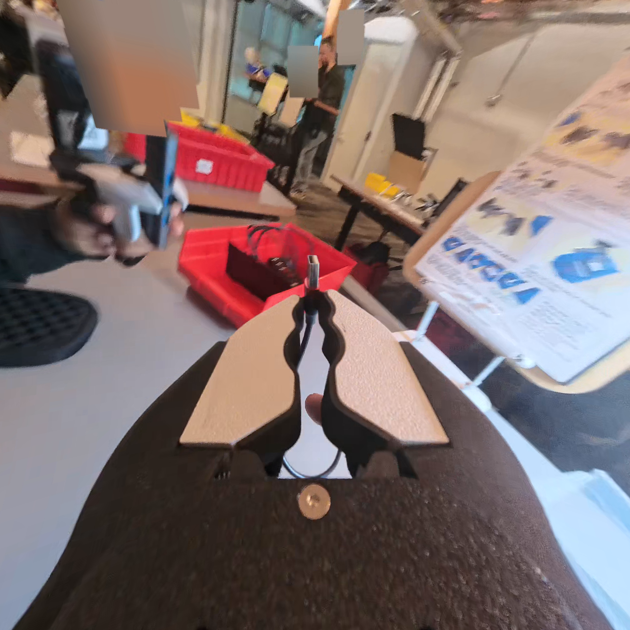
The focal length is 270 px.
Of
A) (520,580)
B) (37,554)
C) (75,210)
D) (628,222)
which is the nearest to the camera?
(520,580)

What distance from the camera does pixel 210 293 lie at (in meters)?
0.453

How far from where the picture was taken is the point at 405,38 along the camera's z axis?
408.4 centimetres

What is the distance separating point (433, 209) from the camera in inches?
87.19

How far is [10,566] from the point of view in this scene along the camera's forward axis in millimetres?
194

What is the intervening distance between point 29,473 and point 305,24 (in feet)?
23.855

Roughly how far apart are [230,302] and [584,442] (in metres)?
2.259

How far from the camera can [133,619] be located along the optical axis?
3.7cm

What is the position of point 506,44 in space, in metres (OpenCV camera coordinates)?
(2.625, -3.734, 3.680)

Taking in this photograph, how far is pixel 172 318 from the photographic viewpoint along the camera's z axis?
43.3cm

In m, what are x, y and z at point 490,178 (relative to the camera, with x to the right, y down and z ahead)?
(0.306, -0.240, 0.468)

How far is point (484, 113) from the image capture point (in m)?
3.936

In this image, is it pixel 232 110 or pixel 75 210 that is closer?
pixel 75 210

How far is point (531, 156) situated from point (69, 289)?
2.515 ft

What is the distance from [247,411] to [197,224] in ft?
2.536

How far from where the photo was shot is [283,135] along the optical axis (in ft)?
12.040

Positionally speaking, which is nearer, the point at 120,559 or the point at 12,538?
the point at 120,559

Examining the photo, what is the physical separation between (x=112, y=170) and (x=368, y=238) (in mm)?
3780

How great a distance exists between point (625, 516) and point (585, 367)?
172 millimetres

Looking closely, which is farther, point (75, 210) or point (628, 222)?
point (628, 222)

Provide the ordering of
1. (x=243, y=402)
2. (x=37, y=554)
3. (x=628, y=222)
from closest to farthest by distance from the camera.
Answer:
1. (x=243, y=402)
2. (x=37, y=554)
3. (x=628, y=222)

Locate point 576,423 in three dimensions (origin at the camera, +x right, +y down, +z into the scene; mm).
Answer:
(1584, 658, 1629)

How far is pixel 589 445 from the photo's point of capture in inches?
63.00
